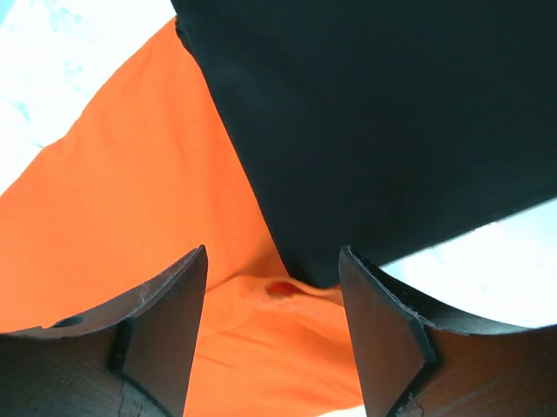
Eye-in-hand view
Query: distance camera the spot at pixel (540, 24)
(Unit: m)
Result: 0.132 m or so.
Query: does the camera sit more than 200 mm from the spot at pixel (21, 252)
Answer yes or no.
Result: Yes
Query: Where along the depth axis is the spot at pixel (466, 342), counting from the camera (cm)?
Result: 5.0 cm or so.
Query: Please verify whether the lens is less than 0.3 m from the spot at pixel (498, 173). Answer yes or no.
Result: Yes
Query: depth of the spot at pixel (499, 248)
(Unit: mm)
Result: The depth is 186 mm.
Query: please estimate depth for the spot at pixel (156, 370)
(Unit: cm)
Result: Roughly 8.7 cm.
